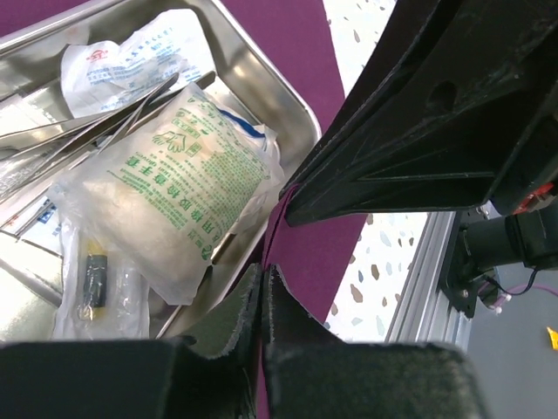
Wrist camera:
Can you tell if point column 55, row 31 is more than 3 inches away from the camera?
yes
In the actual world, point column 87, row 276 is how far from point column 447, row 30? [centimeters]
Around 18.5 centimeters, point to point.
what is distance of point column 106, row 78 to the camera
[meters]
0.200 meters.
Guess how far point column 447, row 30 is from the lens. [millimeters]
The camera is 83 millimeters from point column 447, row 30.
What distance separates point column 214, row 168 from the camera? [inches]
It's about 7.9 inches away.
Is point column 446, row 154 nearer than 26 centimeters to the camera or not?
yes
